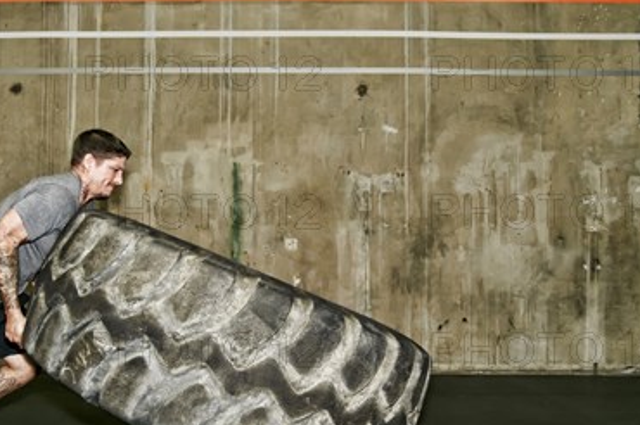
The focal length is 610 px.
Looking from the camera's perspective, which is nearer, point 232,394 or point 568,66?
point 232,394

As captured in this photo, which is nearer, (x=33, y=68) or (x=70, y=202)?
(x=70, y=202)

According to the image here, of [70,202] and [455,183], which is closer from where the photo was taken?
[70,202]

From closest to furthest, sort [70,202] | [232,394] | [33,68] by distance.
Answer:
[232,394], [70,202], [33,68]

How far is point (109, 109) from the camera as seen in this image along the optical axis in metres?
3.86

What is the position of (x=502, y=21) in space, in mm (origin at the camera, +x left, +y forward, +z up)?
(-1154, 4167, 1217)

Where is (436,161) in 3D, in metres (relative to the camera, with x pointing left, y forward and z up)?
(-0.73, 4.03, 0.32)

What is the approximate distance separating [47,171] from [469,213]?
8.92 feet

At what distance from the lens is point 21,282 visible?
6.57ft

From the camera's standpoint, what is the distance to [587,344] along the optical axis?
3.99 metres

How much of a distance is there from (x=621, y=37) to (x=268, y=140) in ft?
7.74

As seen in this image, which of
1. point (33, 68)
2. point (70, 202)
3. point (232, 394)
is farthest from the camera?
point (33, 68)

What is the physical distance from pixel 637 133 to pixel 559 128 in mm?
498

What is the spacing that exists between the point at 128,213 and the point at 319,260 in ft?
4.13

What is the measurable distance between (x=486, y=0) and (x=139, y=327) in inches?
135

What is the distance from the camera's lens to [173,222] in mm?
3825

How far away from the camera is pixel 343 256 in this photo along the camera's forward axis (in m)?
3.89

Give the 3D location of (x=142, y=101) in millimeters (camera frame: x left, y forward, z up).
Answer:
(1147, 3886, 718)

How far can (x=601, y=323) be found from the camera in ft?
13.2

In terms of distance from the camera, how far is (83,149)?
206 cm

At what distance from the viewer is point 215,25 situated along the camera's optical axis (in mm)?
3994

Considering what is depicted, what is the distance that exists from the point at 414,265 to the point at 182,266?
2.48m

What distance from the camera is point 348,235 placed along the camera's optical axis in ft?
12.8
